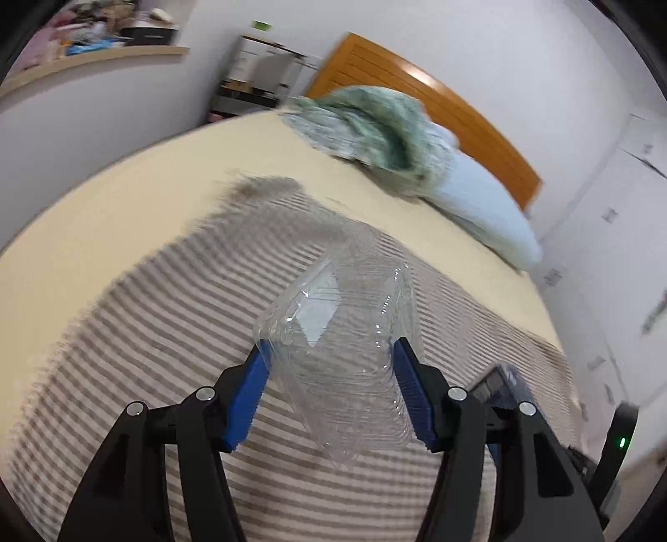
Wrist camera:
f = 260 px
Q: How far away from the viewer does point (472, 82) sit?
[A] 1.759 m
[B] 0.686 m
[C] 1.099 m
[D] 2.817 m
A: C
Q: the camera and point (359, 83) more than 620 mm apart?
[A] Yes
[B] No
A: A
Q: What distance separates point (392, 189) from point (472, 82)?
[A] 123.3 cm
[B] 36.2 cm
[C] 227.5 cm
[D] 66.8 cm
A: A
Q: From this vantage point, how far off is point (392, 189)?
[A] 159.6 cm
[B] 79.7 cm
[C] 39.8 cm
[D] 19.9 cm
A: B
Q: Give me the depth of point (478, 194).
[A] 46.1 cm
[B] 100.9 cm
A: B
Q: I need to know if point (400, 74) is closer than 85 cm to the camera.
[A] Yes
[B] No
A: B
